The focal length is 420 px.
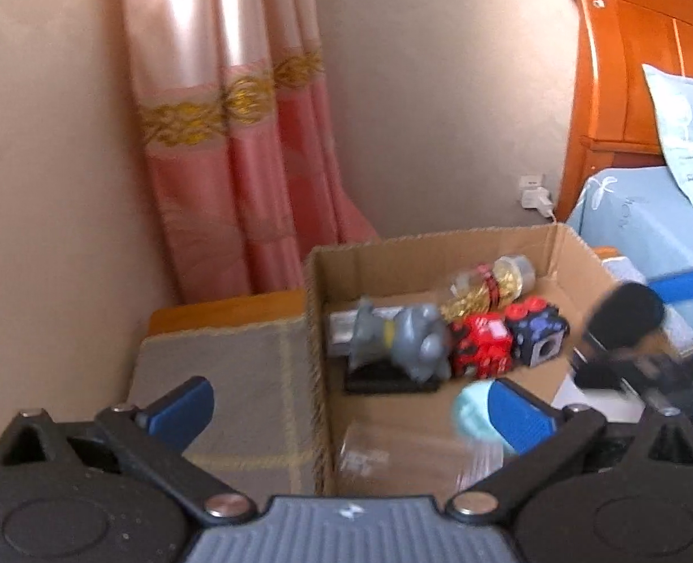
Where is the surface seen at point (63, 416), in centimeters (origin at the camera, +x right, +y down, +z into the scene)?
(-19.9, 9.4, 23.5)

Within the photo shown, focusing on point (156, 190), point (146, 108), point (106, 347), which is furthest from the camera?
point (156, 190)

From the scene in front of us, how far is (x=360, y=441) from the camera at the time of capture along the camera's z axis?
219 mm

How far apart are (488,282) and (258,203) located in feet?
0.90

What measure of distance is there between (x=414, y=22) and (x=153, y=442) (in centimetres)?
103.6

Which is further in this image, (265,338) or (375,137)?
(375,137)

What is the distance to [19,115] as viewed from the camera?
209mm

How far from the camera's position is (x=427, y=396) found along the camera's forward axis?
0.963ft

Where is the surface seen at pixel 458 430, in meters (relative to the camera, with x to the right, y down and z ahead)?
(0.075, 0.099, 0.263)

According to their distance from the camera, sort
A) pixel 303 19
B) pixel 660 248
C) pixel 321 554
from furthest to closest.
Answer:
pixel 660 248 > pixel 303 19 > pixel 321 554

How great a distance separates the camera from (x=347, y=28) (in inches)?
33.57

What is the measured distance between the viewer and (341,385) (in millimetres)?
305

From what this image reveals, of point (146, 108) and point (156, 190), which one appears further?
point (156, 190)

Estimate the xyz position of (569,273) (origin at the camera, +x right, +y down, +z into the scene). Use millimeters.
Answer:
(217, -8, 369)

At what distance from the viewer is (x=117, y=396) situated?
32.0cm

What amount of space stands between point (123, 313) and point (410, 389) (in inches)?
10.87

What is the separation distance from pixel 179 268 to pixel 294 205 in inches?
9.73

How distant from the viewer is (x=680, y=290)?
191 millimetres

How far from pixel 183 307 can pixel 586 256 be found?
0.40 m

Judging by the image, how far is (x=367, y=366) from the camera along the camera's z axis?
30.3 centimetres

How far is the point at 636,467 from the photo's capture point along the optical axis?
0.195ft

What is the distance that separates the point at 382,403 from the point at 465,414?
0.206 ft

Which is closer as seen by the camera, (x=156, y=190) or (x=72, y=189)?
(x=72, y=189)
